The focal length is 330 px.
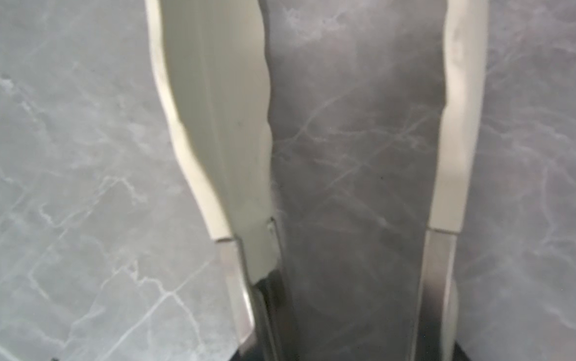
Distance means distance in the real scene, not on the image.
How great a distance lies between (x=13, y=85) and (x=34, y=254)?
0.048m

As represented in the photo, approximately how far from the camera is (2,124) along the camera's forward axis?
4.58 inches

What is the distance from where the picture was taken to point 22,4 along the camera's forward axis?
0.112 m

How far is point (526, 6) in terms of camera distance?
8.1cm

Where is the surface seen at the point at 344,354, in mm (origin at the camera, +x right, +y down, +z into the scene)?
(18, 48, 99)

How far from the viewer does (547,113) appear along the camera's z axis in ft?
0.269

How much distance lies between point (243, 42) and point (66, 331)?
9.9 centimetres

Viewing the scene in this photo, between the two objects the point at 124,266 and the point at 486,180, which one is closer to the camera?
the point at 486,180

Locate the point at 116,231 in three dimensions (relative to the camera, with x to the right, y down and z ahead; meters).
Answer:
(-0.050, 0.014, 0.111)

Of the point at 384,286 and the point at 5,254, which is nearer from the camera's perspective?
the point at 384,286

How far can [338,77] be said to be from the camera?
94 mm

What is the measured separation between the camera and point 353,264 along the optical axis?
9.7 cm

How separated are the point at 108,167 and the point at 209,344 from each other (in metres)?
0.059

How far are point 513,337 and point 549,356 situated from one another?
1.1cm

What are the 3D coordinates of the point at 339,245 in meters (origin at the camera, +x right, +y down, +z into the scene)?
(0.016, 0.018, 0.097)

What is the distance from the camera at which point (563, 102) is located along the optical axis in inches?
3.18

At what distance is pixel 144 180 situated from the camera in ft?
0.355

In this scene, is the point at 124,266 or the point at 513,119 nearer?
the point at 513,119

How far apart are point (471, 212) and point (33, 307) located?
0.445ft

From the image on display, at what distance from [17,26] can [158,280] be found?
8.3 cm

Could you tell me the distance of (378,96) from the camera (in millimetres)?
92
